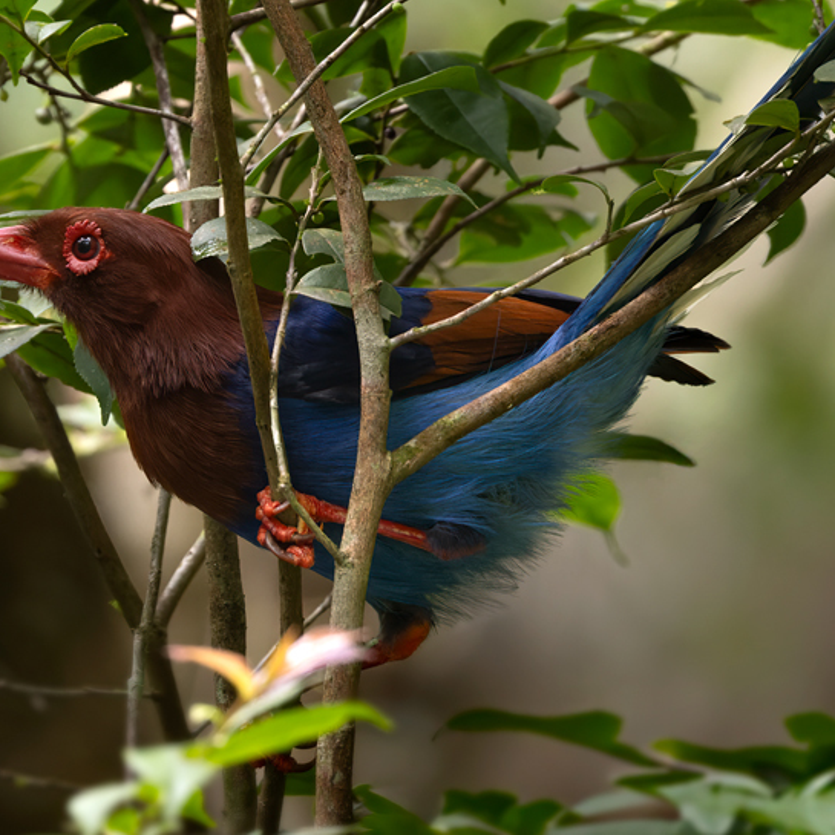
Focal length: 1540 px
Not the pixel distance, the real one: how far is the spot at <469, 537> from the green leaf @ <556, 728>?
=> Approximately 66 mm
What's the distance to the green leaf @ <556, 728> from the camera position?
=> Approximately 472 mm
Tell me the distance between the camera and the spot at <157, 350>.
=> Approximately 465 mm
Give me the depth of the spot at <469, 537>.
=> Approximately 465 mm
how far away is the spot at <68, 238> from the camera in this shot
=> Approximately 465 mm
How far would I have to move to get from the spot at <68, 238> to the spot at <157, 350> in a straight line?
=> Approximately 43 mm
